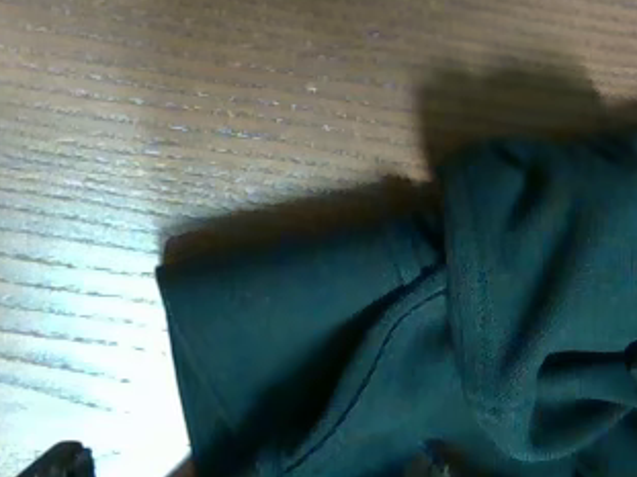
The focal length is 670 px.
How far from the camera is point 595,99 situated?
190 mm

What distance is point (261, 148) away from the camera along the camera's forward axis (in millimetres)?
178

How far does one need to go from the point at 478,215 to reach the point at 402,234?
2.1 cm

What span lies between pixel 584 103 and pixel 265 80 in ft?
0.290

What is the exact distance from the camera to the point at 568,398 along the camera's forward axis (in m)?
0.182

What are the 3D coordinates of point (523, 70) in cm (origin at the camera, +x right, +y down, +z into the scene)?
(5.5, -4.5, 18.5)

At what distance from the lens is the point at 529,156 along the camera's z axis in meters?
0.165

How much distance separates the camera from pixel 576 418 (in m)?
0.185

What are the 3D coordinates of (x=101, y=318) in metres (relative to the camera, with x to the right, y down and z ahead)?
(-0.061, 0.022, 0.181)

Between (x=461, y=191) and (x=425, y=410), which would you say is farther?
(x=425, y=410)

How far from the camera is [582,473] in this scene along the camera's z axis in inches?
7.89

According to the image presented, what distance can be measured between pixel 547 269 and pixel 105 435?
129 mm

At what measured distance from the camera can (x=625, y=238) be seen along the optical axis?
16.2cm

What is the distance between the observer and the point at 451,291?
0.164m

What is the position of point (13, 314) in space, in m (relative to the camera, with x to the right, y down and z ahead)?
(-0.085, 0.021, 0.177)

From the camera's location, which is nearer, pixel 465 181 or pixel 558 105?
pixel 465 181

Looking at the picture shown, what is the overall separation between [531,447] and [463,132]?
0.281 ft

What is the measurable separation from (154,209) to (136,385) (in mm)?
52

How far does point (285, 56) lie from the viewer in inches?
6.85

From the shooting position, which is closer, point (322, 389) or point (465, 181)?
point (465, 181)

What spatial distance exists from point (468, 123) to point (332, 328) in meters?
0.067
